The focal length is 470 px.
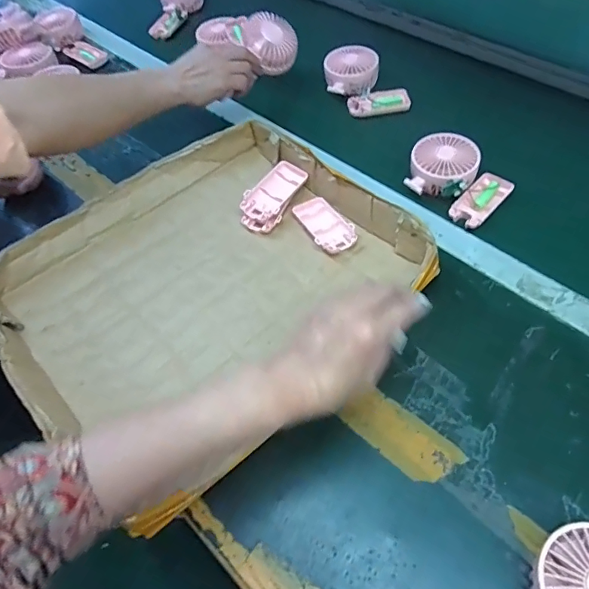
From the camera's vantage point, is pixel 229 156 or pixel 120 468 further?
pixel 229 156

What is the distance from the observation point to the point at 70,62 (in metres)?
0.950

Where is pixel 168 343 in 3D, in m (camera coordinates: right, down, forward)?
(-0.137, 0.054, 0.528)

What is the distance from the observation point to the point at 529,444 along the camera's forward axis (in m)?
0.415

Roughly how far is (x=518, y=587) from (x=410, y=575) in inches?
3.31

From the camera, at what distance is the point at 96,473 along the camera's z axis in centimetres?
30.0

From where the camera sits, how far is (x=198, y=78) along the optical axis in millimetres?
663

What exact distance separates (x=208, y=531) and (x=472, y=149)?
1.775ft

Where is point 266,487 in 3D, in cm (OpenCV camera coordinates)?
(-2.5, 17.8, 43.0)

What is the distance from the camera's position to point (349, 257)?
56.4 cm

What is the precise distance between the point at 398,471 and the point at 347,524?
0.211 ft

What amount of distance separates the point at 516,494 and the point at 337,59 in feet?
2.284

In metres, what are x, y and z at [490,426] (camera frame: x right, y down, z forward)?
(0.186, 0.125, 0.429)

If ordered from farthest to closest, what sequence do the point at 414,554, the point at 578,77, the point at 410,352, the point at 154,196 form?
the point at 578,77 > the point at 154,196 > the point at 410,352 > the point at 414,554

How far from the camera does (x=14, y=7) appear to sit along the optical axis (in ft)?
3.409

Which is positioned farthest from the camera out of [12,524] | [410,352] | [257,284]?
[257,284]

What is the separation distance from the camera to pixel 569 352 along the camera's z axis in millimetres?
464

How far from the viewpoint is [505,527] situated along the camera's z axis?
1.242 ft

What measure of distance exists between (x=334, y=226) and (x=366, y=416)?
24.7 cm

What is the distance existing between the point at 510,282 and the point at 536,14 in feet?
2.710

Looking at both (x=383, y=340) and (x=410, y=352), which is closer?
(x=383, y=340)

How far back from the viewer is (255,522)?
41.0 cm

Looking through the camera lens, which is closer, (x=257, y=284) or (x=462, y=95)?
(x=257, y=284)
